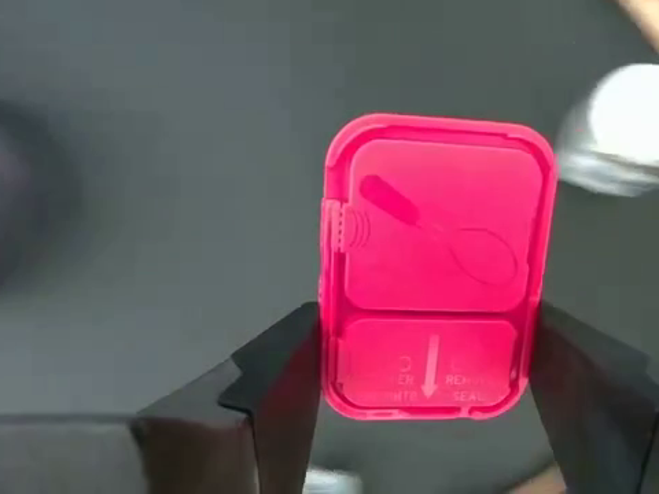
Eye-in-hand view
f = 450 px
The breadth of the pink-lidded pack is about 47 mm.
From where the picture was taken, the pink-lidded pack is about 88 mm away.
